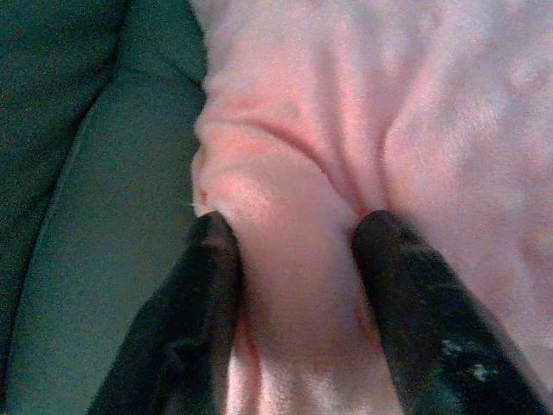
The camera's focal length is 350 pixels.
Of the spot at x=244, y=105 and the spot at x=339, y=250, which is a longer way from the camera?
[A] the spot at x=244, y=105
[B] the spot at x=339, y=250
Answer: A
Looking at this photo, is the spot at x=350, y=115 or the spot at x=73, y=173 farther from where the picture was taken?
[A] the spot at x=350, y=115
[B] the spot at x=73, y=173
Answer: B
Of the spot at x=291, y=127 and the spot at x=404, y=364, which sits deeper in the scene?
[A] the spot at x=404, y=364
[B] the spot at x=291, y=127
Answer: B
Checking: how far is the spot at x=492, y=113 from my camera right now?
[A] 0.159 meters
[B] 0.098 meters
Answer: B
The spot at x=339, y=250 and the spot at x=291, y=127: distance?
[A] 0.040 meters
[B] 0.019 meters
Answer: A
